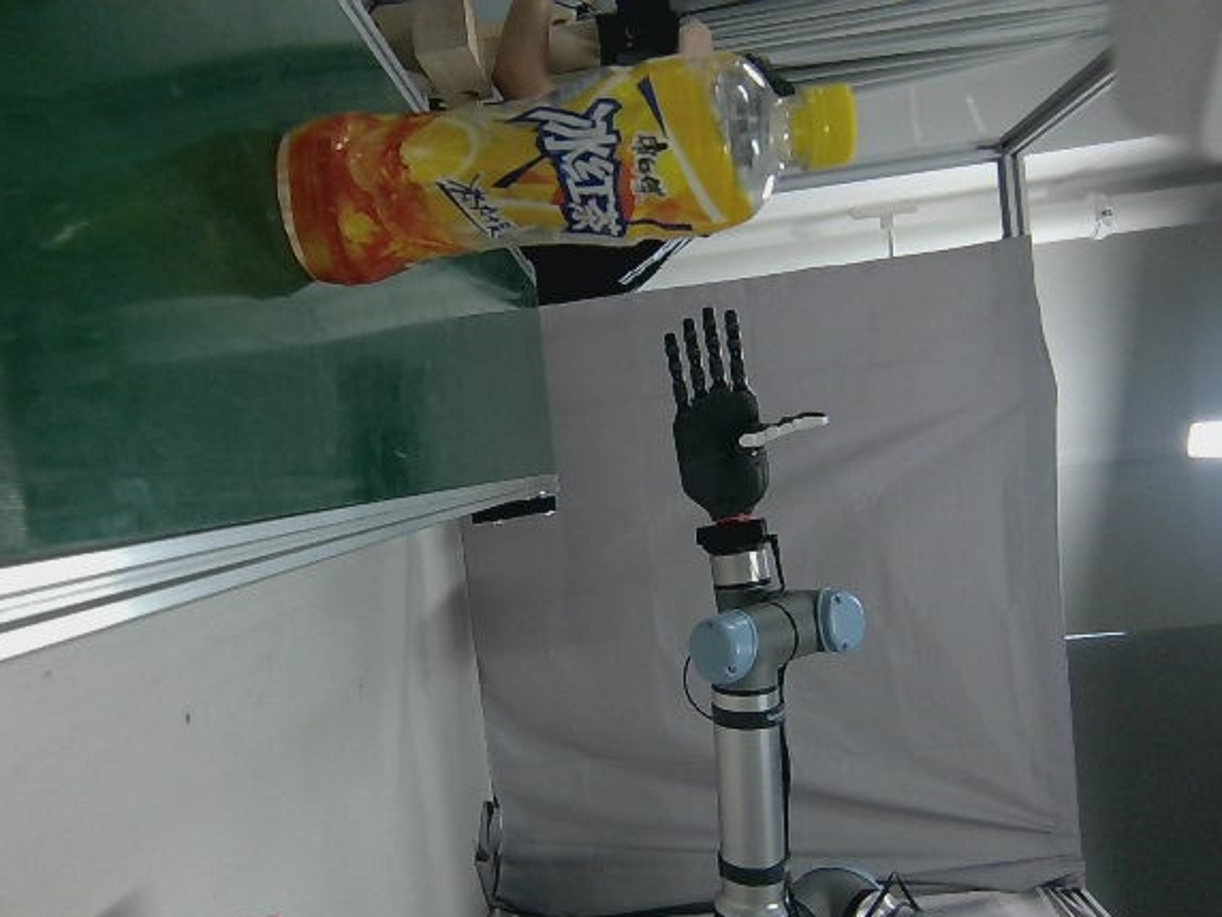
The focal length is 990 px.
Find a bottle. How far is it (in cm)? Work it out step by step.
Position in the image: (669, 148)
Edges: (558, 94), (579, 240)
Size in the image = sqrt((579 - 558)^2 + (240 - 94)^2) = 148 px
Actual size: about 5.1 cm
Distance from the camera = focal length * actual size / size in the image = 990 * 5.1 / 148 = 34.1 cm
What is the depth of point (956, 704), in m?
1.544
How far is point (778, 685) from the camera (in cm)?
112.1
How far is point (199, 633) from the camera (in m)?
0.701
